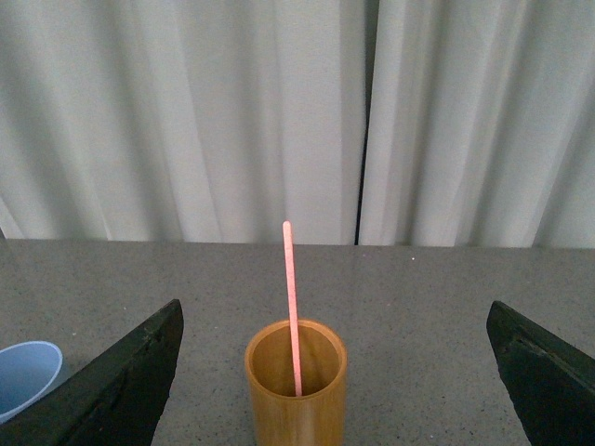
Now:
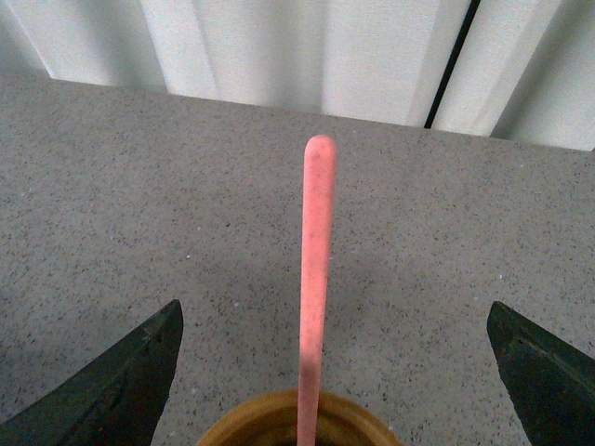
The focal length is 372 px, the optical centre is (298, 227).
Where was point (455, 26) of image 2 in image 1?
[354, 188]
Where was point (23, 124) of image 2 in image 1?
[93, 268]
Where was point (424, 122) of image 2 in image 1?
[353, 242]
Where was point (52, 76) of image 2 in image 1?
[109, 240]
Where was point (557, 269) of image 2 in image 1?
[436, 309]
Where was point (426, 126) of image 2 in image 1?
[354, 244]
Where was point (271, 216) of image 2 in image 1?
[264, 301]
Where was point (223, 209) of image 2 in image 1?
[234, 301]
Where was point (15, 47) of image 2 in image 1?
[81, 223]
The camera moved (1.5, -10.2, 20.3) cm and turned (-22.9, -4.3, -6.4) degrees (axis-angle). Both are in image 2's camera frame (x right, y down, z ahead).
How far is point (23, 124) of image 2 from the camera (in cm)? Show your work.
Same point in image 1: (93, 268)
Lens distortion: small
With the camera's turn undone = (93, 268) rotated by (22.9, 4.3, 6.4) degrees = (124, 95)
Disparity in x = 124 − 23 = 101 px
Pixels from centre = 124 − 298 = -174 px
Depth = (focal length × move right − pixels from centre × move ahead) / disparity = (372 × 1.5 − (-174) × 20.3) / 101 = (558 − (-3532.2)) / 101 = 4090.2 / 101 = 40.5 cm
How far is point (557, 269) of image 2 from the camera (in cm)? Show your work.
Same point in image 1: (436, 309)
Lens distortion: small
With the camera's turn undone = (436, 309) rotated by (22.9, 4.3, 6.4) degrees = (465, 176)
Disparity in y = 176 − 269 = -93 px
Pixels from centre = 176 − 227 = -51 px
Depth = (focal length × move down − pixels from centre × move ahead) / disparity = (372 × (-10.2) − (-51) × 20.3) / (-93) = (-3794.4 − (-1035.3)) / (-93) = -2759.1 / (-93) = 29.7 cm
